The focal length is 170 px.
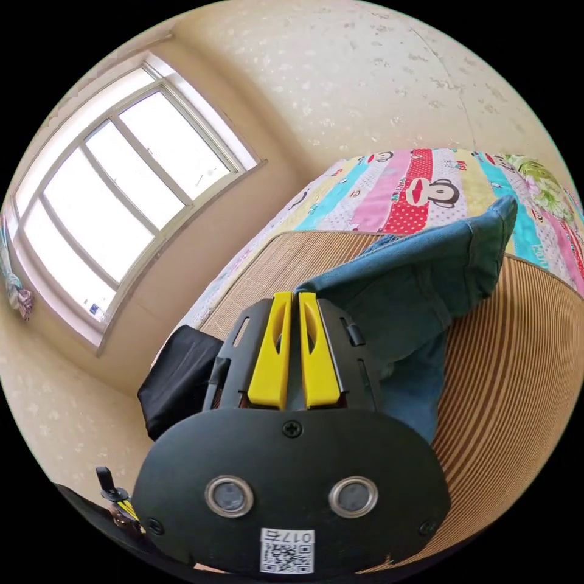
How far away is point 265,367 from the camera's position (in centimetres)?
6.8

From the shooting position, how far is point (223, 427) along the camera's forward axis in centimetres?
4.3

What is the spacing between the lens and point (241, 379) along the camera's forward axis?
64 mm

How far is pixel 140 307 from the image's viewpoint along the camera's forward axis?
0.804 meters

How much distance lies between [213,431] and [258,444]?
0.050ft

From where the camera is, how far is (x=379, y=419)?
1.74 inches

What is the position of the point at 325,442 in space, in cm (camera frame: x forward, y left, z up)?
(4.0, -1.0, -4.4)

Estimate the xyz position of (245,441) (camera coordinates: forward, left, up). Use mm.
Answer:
(40, 15, -45)

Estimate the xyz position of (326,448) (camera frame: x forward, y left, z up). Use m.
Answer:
(0.038, -0.010, -0.045)

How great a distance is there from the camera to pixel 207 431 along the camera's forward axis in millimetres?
41

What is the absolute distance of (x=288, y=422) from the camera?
0.046 m

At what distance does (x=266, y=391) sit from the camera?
0.197ft

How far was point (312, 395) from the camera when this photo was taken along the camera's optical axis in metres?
0.060
